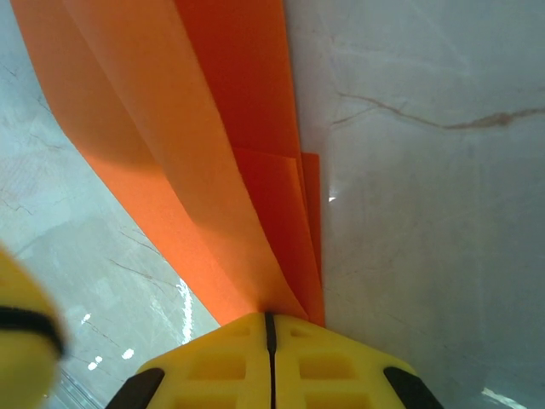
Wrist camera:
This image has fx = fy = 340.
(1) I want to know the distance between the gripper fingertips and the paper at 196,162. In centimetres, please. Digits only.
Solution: 5.1
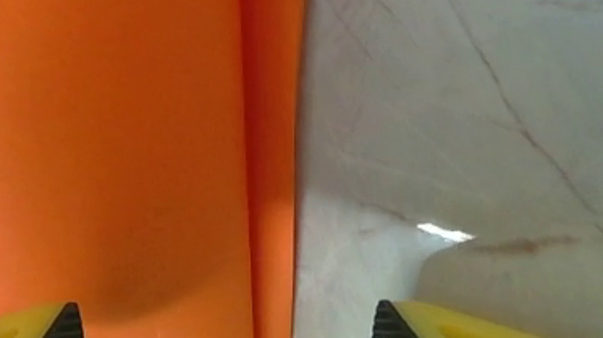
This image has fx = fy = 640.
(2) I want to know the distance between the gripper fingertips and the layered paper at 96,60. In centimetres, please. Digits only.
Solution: 4.4
